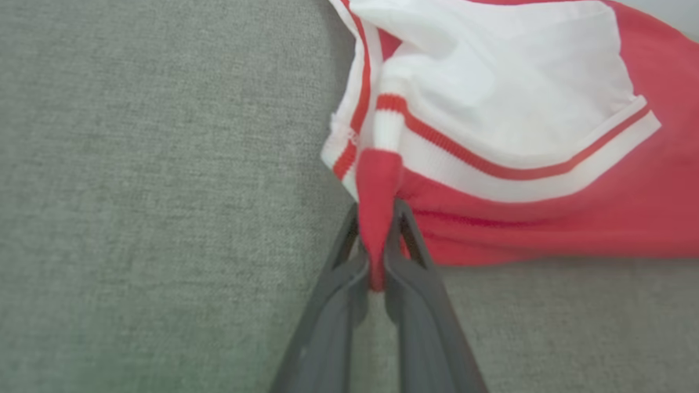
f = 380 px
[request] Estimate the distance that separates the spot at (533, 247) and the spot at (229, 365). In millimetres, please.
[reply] roughly 108 mm
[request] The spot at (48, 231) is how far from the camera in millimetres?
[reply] roughly 109 mm
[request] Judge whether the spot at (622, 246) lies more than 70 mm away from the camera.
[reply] yes
